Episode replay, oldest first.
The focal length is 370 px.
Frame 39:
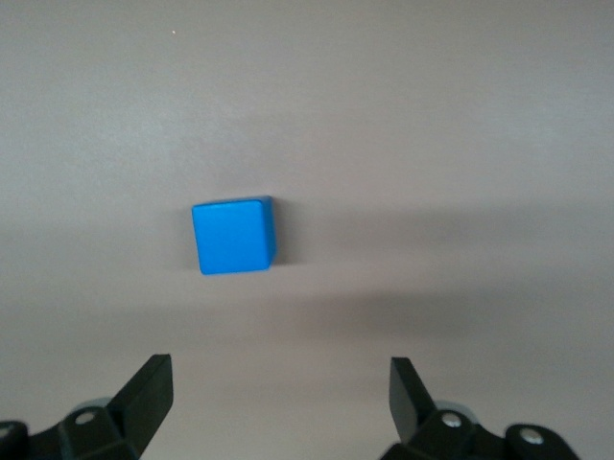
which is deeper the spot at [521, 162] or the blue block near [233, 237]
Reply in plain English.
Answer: The spot at [521, 162] lies farther out.
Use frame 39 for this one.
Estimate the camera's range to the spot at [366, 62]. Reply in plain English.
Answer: Roughly 27.6 cm from the viewpoint.
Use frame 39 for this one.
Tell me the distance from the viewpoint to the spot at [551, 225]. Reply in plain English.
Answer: 29.1 cm.
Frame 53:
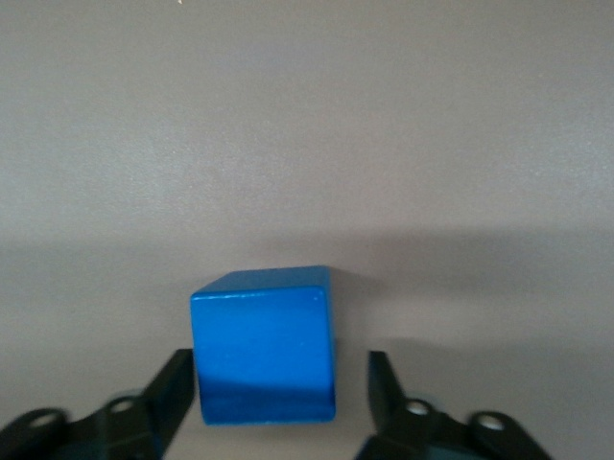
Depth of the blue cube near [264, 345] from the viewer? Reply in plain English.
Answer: About 12.4 cm.
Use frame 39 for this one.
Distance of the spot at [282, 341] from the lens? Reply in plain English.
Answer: Close to 31.1 cm.
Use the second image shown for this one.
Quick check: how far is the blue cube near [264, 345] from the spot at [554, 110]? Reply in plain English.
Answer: Just about 15.8 cm.
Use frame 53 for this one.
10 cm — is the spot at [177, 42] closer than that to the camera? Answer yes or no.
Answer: No.
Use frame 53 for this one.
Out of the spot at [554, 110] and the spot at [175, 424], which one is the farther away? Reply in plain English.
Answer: I'd go with the spot at [554, 110].
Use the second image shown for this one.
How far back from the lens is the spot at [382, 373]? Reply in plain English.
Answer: 13.2 cm.
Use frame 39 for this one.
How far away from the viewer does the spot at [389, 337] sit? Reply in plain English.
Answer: It's about 30.8 cm away.
